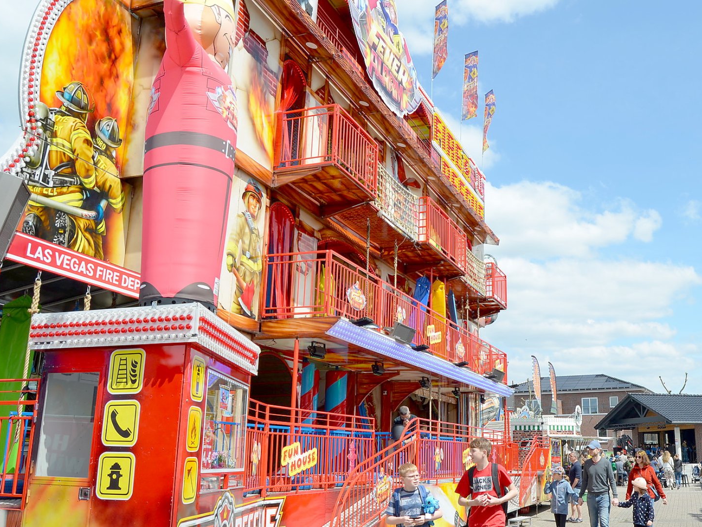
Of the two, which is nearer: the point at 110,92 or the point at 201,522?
the point at 201,522

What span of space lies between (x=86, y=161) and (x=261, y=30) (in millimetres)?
4740

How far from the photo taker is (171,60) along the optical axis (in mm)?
8196

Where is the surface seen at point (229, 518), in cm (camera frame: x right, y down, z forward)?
(-122, 256, 719)

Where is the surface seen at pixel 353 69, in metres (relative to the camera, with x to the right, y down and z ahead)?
(0.07, -4.59, 16.88)

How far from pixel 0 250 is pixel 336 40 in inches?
466

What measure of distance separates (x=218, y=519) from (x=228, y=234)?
21.0 ft

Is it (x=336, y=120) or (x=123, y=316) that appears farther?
(x=336, y=120)

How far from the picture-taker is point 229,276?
1242 centimetres

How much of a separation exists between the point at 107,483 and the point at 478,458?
3646 mm

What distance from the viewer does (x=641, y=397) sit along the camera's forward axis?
45.9 metres

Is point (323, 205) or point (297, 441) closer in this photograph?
point (297, 441)

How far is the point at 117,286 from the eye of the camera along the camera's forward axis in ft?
33.6

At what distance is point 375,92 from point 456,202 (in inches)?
282

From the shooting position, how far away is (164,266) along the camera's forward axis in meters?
7.55

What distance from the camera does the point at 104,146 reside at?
11308 millimetres

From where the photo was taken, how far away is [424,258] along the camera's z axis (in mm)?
20489

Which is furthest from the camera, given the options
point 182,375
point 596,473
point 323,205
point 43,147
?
point 323,205

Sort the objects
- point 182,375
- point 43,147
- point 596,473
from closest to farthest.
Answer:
1. point 182,375
2. point 43,147
3. point 596,473

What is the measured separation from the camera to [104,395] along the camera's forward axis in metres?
6.30

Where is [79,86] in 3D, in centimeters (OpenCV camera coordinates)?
(-408, -265, 1083)

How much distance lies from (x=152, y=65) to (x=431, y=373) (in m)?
9.68

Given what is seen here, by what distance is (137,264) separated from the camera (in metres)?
11.3
